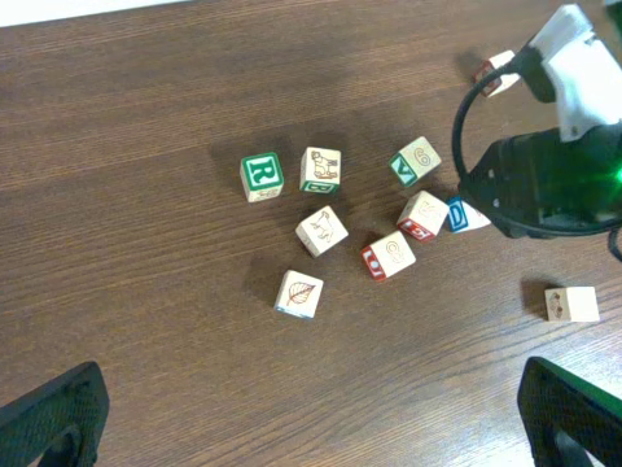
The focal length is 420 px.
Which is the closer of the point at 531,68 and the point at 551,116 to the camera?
the point at 531,68

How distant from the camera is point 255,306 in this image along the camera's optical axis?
0.355 m

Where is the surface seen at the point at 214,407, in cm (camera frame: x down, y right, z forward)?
(13.8, -7.6, 33.2)

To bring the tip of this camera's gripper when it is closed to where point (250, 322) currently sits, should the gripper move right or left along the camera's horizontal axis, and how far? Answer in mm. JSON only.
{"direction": "left", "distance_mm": 50}

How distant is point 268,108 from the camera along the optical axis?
39.7 cm

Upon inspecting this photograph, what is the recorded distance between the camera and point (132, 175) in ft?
1.181

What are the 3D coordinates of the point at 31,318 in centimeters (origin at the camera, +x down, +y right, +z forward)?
(6.5, -21.4, 32.2)

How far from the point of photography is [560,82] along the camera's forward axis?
0.830 feet

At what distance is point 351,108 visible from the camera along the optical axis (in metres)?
0.413

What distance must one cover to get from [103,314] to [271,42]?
293 millimetres

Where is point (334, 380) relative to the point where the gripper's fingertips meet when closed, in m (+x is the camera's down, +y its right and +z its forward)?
(0.090, 0.020, 0.258)

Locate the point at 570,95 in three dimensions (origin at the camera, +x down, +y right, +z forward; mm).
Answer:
(-84, 159, 253)

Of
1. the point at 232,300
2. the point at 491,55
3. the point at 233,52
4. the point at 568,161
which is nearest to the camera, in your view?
the point at 568,161

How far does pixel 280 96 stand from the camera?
1.318 ft

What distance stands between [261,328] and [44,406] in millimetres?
281

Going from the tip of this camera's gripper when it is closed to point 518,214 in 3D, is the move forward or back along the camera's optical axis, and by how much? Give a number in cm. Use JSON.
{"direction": "forward", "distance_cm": 18.1}

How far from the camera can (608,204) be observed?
0.238 metres

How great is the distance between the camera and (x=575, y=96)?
0.254 meters

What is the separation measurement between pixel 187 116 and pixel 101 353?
0.696 ft

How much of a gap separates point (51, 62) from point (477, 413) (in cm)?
48.7

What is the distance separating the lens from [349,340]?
0.363 meters

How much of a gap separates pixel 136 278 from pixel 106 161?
10.4cm

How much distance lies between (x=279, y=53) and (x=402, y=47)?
13.2 cm

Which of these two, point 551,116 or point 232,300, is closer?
point 232,300

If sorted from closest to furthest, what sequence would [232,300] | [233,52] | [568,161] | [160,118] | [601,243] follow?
[568,161] < [232,300] < [160,118] < [233,52] < [601,243]

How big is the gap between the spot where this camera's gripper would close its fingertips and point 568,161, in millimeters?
235
